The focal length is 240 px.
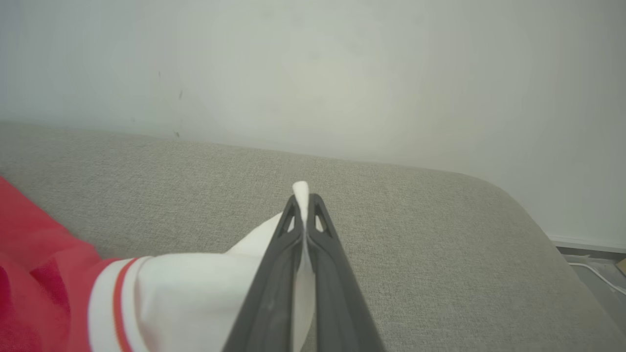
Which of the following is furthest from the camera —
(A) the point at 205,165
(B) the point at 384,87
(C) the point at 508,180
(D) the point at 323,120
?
(C) the point at 508,180

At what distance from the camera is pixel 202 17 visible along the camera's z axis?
36.9 centimetres

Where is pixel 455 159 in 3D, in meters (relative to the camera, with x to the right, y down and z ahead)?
(0.304, -0.033, 0.497)

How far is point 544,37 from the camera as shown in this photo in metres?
0.352

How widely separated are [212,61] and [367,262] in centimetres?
40.2

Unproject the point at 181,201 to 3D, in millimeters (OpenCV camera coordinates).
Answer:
(-124, 25, 231)

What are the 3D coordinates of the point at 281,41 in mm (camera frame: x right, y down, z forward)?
(-45, -216, 384)

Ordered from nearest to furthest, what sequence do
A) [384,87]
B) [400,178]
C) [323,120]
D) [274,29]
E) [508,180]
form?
[400,178], [274,29], [384,87], [323,120], [508,180]

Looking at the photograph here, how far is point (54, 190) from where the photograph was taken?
22.3 centimetres

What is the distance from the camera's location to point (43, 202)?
0.210m

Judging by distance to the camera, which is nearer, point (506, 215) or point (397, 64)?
point (506, 215)

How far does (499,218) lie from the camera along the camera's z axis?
0.288 meters

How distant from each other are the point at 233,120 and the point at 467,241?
430 mm

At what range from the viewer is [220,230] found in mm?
209

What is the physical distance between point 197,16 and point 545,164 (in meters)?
0.720

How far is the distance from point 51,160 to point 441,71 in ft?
1.813

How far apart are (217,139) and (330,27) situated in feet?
1.012

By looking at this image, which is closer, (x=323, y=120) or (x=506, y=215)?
(x=506, y=215)

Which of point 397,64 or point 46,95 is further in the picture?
point 46,95

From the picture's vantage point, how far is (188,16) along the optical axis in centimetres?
36.9

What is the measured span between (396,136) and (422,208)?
237 mm

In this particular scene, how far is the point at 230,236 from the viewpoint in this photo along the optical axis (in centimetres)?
20.5

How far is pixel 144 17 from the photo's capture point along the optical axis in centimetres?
37.1
